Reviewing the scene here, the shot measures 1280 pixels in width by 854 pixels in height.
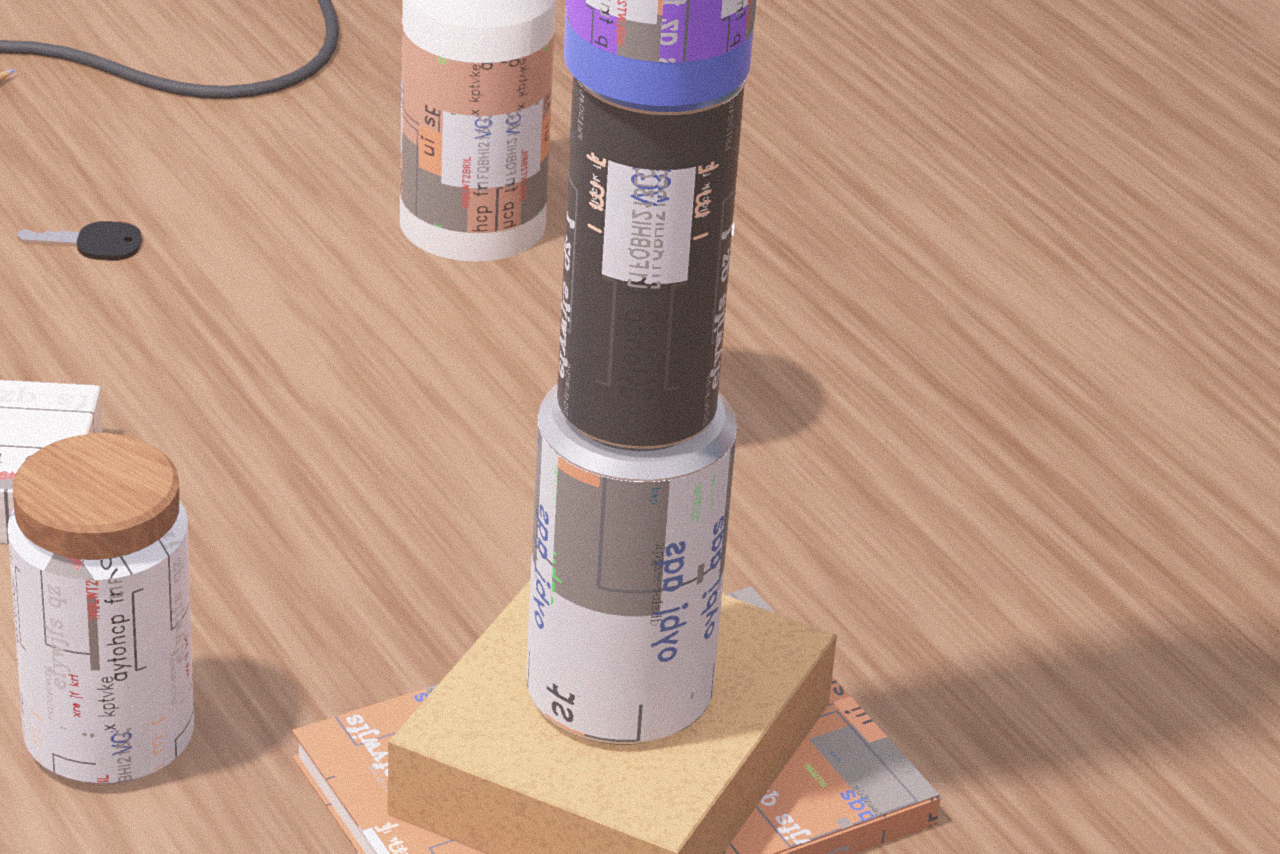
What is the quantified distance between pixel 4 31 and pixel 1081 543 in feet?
2.026

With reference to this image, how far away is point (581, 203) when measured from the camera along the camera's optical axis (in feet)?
3.341

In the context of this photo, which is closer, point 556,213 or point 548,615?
point 548,615

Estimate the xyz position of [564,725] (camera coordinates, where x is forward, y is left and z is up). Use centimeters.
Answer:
(112.9, 2.6, -10.3)

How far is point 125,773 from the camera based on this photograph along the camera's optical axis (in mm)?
1164

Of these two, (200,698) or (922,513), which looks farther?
(922,513)

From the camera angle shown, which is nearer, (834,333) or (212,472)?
(212,472)

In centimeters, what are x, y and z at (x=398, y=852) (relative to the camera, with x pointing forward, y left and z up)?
(113.3, 8.4, -14.7)

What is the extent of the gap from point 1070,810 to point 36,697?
0.374 meters

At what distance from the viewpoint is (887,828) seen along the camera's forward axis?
1166mm

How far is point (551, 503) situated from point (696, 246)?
0.375 feet

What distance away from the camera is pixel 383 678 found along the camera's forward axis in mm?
1228

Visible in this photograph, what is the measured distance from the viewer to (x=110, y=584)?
1.113 metres

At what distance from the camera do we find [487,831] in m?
1.128

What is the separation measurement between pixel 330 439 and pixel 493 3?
20.2 centimetres

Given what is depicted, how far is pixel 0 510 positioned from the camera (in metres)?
1.271

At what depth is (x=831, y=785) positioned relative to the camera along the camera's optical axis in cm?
117.3
